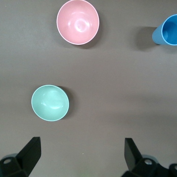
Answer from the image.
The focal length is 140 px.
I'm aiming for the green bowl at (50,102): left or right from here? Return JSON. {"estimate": "left"}
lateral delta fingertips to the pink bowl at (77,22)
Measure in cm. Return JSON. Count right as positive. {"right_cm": -4.0}
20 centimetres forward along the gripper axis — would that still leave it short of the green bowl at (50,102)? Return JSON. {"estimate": true}
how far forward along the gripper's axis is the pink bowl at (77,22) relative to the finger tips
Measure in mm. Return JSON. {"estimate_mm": 356}
